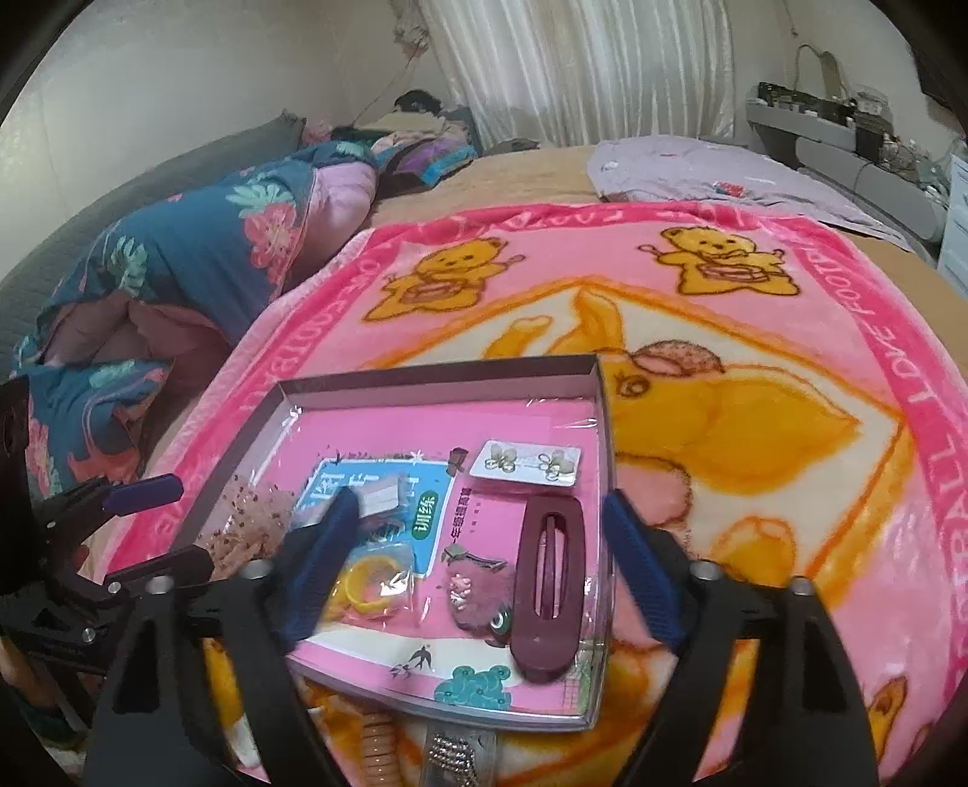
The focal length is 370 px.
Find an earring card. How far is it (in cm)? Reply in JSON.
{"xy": [525, 463], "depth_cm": 22.5}
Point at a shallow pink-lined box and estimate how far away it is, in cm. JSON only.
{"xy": [436, 375], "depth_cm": 29.1}
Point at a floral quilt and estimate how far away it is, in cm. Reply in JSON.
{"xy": [200, 254], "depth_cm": 39.7}
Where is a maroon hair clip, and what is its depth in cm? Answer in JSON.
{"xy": [548, 594], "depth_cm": 15.1}
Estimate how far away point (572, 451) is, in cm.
22.7
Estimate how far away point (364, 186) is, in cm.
89.0
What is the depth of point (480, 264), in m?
0.49
